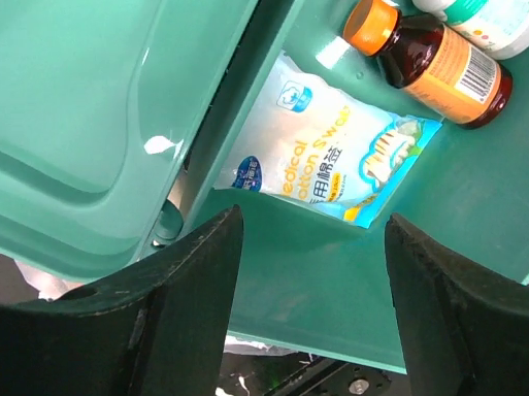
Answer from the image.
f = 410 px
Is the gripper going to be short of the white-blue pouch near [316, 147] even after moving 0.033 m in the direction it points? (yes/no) Yes.
